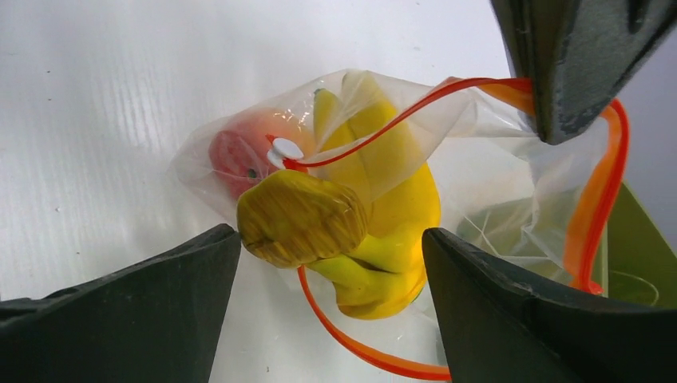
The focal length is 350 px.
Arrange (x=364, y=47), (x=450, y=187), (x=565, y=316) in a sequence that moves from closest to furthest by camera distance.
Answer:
1. (x=565, y=316)
2. (x=364, y=47)
3. (x=450, y=187)

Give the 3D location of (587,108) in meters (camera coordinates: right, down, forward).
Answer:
(0.076, -0.025, 0.103)

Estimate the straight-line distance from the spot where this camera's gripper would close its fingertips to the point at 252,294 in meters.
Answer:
0.16

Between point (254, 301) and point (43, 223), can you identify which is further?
point (254, 301)

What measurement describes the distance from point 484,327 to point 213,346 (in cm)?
9.0

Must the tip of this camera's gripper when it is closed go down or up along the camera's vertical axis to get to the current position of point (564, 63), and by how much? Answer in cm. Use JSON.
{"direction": "up", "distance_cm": 5.2}

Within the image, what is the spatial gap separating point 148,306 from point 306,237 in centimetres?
6.0

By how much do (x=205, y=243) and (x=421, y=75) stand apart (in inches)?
16.25

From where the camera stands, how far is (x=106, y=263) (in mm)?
220

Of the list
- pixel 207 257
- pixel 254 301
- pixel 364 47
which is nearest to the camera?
pixel 207 257

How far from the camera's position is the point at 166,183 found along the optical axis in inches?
9.80

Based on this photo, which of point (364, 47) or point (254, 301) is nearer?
point (254, 301)

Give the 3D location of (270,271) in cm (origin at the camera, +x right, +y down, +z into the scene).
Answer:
(-5.5, 6.8, 28.7)

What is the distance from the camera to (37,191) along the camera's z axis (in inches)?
8.08

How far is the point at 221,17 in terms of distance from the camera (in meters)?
0.30

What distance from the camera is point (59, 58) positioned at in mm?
222

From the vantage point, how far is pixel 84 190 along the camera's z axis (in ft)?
0.72

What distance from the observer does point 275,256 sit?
133 millimetres

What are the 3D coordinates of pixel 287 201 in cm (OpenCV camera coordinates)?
(-1.8, 0.4, 12.7)

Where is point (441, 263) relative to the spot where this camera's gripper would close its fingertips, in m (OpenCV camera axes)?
(0.040, 0.008, -0.026)

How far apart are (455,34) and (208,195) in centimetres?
45.8

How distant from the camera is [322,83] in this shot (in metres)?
0.34

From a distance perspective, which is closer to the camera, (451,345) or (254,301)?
(451,345)

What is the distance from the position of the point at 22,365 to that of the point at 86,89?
234mm

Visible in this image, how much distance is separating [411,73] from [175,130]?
0.31 meters

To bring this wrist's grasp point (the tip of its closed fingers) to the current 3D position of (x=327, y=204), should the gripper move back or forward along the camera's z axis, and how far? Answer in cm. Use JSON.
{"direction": "back", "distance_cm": 2.3}

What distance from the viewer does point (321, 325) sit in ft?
1.01
